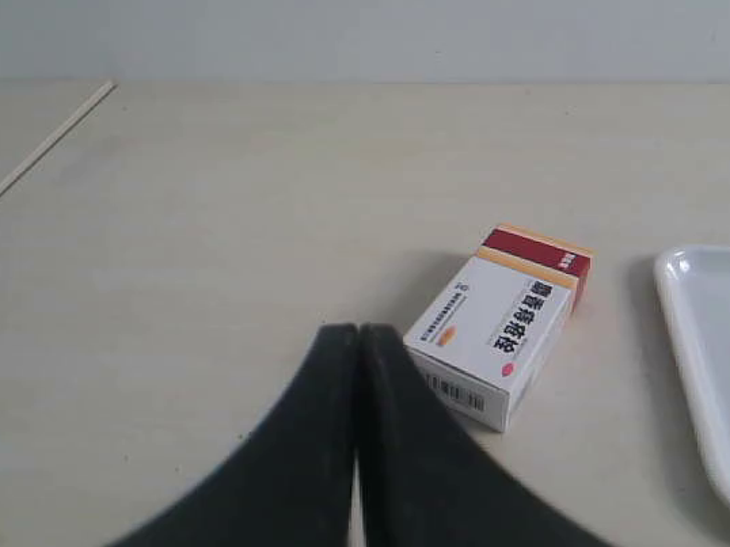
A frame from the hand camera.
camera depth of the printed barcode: 323 millimetres.
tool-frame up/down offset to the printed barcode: Down 131 millimetres.
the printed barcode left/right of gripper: Right.
